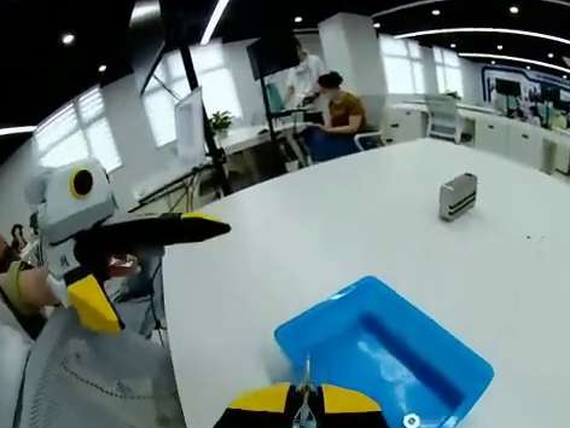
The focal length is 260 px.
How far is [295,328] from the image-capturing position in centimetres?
22.0

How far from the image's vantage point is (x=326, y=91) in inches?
74.72

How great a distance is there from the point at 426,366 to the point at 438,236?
250 millimetres

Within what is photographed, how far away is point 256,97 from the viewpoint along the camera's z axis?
3.771 metres

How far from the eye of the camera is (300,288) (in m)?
0.336

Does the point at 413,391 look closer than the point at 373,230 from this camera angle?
Yes

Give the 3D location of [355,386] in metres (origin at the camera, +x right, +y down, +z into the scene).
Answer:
(0.064, 0.157, 0.189)

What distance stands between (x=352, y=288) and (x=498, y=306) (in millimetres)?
198

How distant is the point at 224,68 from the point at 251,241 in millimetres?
3885

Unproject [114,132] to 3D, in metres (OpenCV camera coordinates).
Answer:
(-2.588, -1.364, 3.128)

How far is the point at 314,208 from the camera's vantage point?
0.548 metres

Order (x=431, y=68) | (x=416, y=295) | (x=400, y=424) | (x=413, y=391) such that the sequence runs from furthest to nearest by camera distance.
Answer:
1. (x=431, y=68)
2. (x=416, y=295)
3. (x=413, y=391)
4. (x=400, y=424)

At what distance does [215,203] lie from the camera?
73.2cm

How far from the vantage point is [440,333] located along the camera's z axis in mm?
170

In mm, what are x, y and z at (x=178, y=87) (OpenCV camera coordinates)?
(-1612, -1972, 3299)

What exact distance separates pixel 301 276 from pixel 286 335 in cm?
15.1

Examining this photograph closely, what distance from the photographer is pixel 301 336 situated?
0.226 m

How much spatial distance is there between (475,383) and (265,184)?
28.18 inches

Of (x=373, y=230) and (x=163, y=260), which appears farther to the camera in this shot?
(x=163, y=260)

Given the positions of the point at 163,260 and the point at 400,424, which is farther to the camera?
the point at 163,260

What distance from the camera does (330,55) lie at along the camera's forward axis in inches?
130.11

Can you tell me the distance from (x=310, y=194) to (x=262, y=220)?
0.148 meters

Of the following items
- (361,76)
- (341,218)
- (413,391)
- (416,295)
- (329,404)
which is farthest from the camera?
(361,76)
